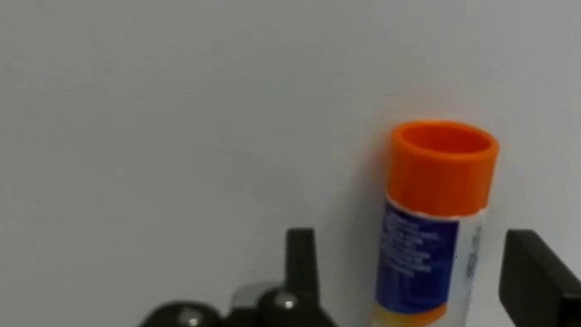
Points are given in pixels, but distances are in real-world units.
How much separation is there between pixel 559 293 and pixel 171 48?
0.109 metres

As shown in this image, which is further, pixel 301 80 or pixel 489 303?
pixel 489 303

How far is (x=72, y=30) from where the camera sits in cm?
15.6

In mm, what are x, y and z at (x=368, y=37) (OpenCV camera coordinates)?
(20, -32, 160)

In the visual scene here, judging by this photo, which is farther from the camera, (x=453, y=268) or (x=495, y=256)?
(x=495, y=256)

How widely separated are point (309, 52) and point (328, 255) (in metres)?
0.061

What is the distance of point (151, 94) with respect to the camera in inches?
6.42

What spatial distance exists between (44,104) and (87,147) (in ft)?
0.050

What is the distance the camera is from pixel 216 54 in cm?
16.0

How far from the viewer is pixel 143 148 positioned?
16.9 cm

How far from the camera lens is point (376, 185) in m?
0.176

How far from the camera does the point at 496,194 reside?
17.9 centimetres

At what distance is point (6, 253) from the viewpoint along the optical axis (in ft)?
0.586

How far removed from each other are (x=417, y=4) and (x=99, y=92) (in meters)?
0.085

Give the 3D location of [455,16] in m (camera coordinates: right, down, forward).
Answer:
(0.042, -0.037, 0.159)

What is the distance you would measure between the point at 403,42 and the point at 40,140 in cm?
10.0

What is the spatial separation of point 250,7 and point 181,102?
0.101 ft

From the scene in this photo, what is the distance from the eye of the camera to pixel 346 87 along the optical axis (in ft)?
0.540

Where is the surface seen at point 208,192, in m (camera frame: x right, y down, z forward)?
(-0.023, 0.008, 0.175)

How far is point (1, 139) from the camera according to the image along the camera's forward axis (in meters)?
0.166
